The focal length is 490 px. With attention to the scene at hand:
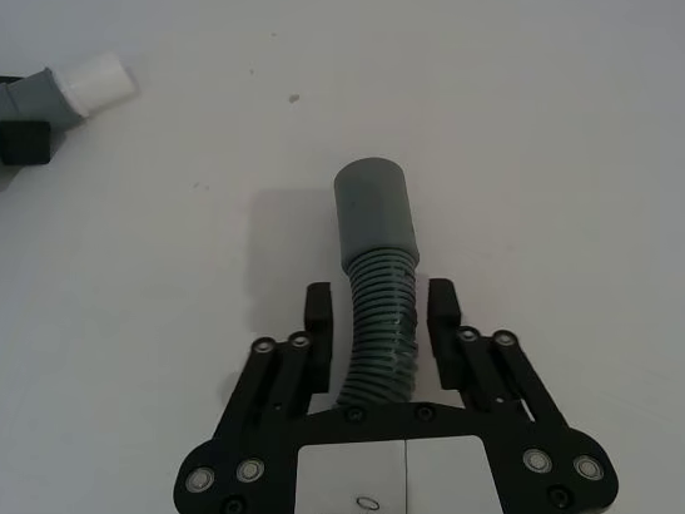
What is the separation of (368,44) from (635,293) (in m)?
0.158

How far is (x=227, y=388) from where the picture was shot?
16.8cm

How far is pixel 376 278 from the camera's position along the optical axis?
0.544 ft

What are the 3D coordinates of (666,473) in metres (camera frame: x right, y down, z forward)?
(0.102, 0.068, 0.150)

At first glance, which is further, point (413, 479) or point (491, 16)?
point (491, 16)

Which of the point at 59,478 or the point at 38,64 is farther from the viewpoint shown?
the point at 38,64

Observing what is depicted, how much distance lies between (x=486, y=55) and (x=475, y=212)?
0.084 m

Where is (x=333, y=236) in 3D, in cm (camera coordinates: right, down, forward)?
(-0.3, -0.8, 19.0)

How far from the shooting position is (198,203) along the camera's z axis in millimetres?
199

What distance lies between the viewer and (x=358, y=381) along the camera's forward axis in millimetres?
154

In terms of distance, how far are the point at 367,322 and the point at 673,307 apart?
4.40 inches

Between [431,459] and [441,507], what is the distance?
0.011m

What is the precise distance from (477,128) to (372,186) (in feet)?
0.209

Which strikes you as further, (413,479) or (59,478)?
(59,478)

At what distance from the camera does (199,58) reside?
0.232 meters

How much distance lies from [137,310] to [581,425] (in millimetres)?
159

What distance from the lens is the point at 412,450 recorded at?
10.9cm

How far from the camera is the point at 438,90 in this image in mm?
218

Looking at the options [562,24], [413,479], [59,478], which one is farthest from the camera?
[562,24]

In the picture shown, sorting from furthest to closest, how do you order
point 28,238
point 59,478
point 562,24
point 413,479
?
1. point 562,24
2. point 28,238
3. point 59,478
4. point 413,479

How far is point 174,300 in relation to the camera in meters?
0.182

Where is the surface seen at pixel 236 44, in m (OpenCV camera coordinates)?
(-0.051, -0.101, 0.234)

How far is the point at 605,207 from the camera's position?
0.190 metres
